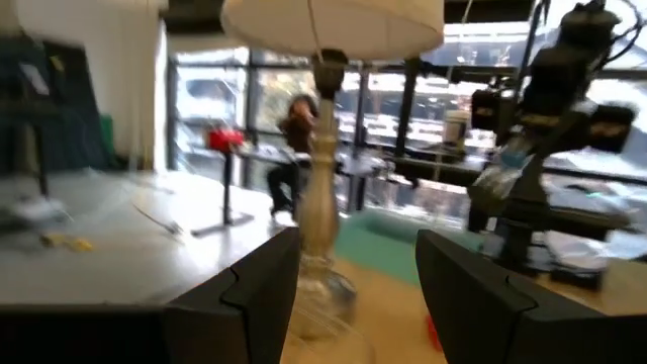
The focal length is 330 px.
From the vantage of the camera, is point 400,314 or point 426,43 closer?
point 426,43

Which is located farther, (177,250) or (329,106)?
(177,250)

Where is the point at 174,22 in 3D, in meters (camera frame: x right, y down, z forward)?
(-2.146, -2.294, 4.574)

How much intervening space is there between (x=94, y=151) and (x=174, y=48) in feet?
5.901

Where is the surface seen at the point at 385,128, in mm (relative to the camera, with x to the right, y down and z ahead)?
(651, -622, 3607)

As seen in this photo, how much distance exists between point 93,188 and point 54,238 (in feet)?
5.208

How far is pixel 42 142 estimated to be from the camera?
2762mm

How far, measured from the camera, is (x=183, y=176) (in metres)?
4.871

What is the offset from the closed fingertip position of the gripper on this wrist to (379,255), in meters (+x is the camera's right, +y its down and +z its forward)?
(0.097, 0.122, 0.552)

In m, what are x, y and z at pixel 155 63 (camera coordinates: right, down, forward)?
(-2.438, -1.738, 4.618)

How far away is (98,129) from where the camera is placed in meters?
4.364

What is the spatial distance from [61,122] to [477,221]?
315.1 cm

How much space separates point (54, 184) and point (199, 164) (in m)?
1.674

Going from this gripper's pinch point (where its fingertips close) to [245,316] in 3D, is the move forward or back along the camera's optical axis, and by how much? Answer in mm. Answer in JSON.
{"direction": "back", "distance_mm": 52}

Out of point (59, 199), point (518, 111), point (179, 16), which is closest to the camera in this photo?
point (518, 111)

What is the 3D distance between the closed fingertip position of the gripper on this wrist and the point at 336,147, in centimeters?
31.9

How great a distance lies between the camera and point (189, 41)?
177.70 inches

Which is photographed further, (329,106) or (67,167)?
(67,167)

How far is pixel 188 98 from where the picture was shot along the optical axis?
15.436ft

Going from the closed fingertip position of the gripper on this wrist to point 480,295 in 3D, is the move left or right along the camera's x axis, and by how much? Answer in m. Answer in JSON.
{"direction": "right", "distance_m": 0.022}

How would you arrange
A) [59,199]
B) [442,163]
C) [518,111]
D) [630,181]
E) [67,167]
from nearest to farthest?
[518,111] < [442,163] < [630,181] < [59,199] < [67,167]

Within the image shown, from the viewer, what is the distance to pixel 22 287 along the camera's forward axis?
1.862 m

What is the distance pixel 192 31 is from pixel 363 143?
289.0cm

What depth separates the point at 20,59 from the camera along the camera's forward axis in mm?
2411

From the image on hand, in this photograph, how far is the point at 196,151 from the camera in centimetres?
470.5

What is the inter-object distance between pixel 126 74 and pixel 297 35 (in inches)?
199.95

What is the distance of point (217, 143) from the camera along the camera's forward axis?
266.4 cm
